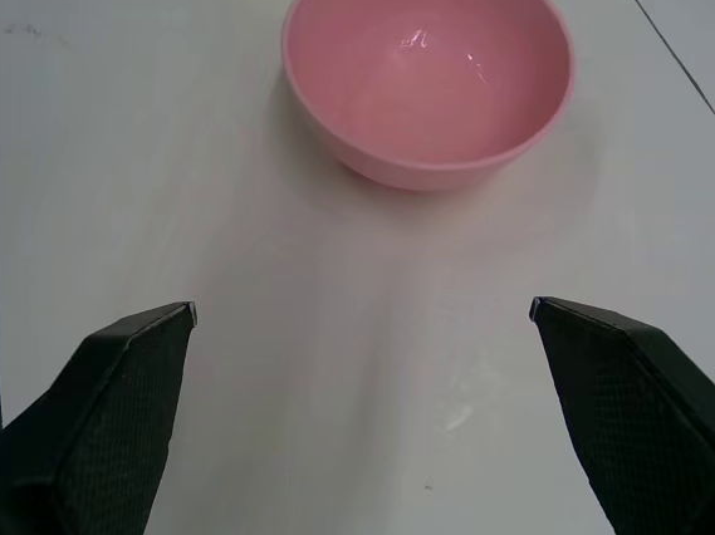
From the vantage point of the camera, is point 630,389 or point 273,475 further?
point 273,475

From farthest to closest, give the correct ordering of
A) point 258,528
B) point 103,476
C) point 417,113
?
point 417,113
point 258,528
point 103,476

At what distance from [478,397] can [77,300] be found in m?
0.198

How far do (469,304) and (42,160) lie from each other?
242 mm

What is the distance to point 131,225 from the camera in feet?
0.842

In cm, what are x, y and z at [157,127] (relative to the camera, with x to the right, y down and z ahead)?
(-11.4, -8.0, 27.9)

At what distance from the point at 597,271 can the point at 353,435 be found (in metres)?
0.151

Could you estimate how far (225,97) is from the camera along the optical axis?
28.8cm

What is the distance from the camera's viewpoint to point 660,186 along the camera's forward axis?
284mm

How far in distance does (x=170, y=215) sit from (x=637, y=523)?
0.244 metres

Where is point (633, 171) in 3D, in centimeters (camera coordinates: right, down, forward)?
(15.8, -5.5, 28.6)

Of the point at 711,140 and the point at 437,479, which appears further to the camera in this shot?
the point at 711,140

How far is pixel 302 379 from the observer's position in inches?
9.08

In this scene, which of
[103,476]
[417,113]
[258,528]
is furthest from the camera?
[417,113]

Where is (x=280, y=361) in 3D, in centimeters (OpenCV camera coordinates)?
(-3.6, 4.4, 23.4)

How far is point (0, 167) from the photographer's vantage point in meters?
0.264

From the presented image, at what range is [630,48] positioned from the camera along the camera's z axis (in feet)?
1.067

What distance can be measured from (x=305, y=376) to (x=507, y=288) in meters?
0.109

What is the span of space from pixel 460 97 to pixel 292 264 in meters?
0.134

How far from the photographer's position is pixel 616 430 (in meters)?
0.075

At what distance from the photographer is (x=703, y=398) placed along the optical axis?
0.210 feet

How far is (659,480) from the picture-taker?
0.066m

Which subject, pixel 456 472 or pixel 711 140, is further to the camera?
pixel 711 140
